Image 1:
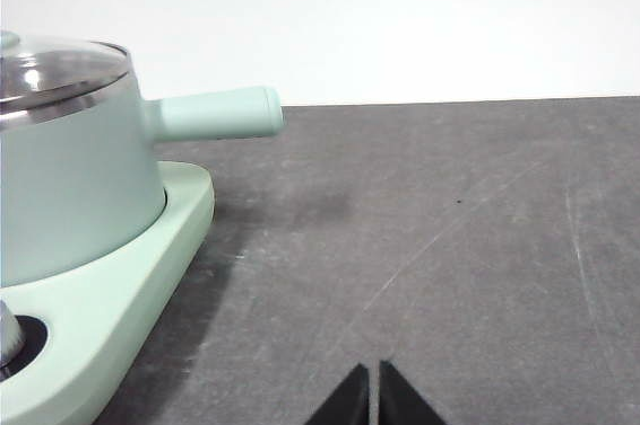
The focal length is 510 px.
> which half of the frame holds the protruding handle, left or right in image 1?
left
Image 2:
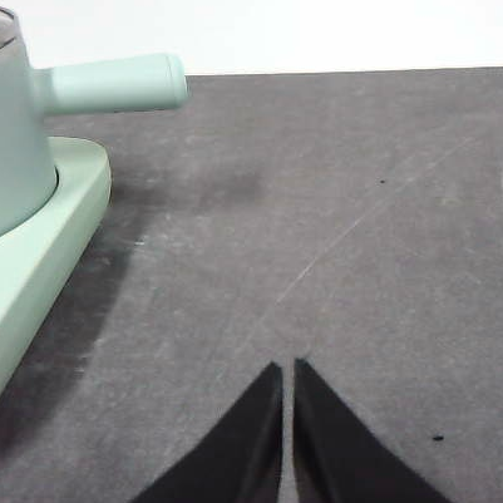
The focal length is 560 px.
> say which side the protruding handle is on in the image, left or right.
left
